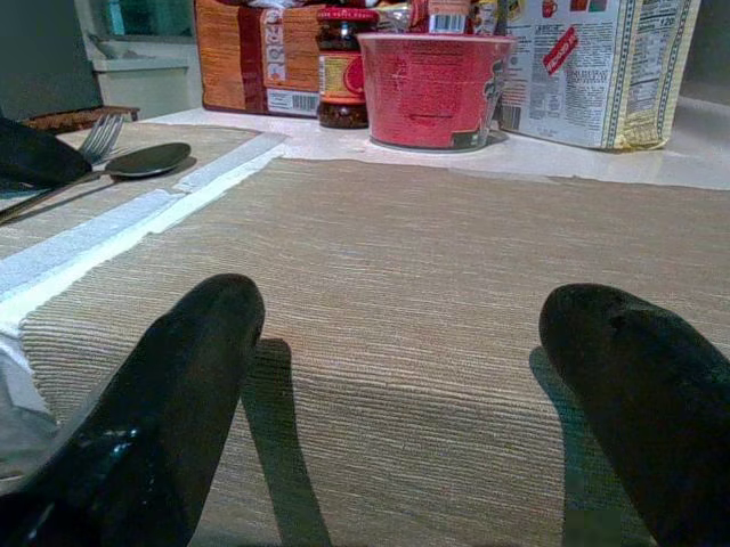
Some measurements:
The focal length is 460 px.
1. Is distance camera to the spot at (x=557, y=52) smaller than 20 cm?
no
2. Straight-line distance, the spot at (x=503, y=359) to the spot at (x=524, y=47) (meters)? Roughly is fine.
Roughly 0.39 m in a straight line.
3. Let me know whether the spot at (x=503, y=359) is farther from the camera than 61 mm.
yes
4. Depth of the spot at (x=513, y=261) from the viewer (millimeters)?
Close to 175 mm.
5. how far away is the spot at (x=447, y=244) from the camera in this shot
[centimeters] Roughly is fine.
The camera is 19 cm from the spot at (x=447, y=244).
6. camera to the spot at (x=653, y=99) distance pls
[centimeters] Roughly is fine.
The depth is 38 cm.
